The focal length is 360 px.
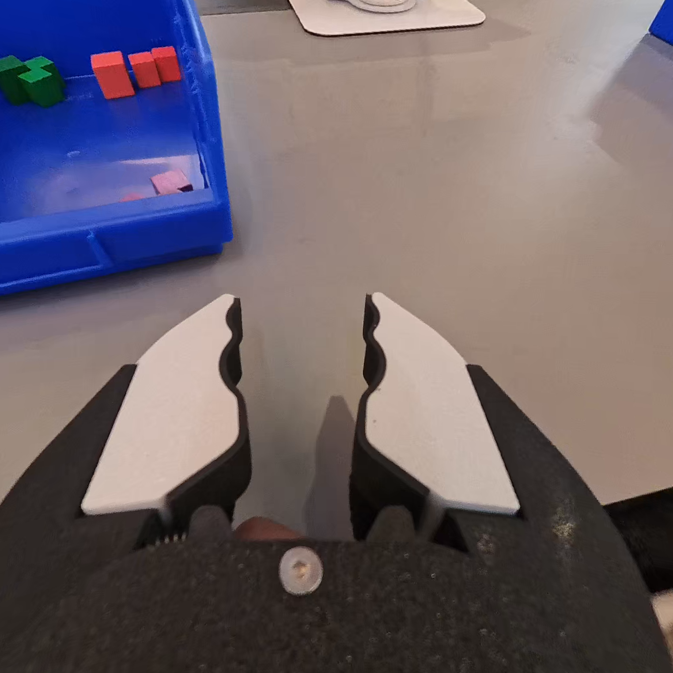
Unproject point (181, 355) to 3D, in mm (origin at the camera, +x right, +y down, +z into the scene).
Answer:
(-42, 5, 91)

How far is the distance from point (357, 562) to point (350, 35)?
509 millimetres

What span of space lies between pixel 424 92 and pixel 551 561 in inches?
15.26

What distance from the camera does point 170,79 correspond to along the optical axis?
0.313 metres

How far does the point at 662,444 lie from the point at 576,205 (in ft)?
0.545

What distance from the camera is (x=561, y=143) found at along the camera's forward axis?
304mm

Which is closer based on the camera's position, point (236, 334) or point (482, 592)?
point (482, 592)

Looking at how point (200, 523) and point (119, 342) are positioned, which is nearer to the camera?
point (200, 523)

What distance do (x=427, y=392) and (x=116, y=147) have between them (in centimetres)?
30.5

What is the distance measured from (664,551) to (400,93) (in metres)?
0.419

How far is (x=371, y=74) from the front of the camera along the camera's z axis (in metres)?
0.349

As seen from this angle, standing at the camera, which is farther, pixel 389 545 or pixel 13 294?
pixel 13 294

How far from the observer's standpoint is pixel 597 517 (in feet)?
0.212

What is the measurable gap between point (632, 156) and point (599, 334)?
0.195 metres

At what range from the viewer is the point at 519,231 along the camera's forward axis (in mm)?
245

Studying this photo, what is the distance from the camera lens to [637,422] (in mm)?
182

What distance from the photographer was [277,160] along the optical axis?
0.267m

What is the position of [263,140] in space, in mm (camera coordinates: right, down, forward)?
(-62, -161, 279)

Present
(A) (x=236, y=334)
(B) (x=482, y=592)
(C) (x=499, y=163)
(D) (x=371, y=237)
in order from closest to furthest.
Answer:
(B) (x=482, y=592), (A) (x=236, y=334), (D) (x=371, y=237), (C) (x=499, y=163)

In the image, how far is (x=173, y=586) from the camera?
4.7cm

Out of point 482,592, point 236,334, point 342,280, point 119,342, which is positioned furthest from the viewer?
point 342,280

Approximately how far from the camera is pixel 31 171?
0.776 feet

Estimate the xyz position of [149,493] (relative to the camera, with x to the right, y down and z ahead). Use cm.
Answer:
(-3.3, 2.7, 6.1)
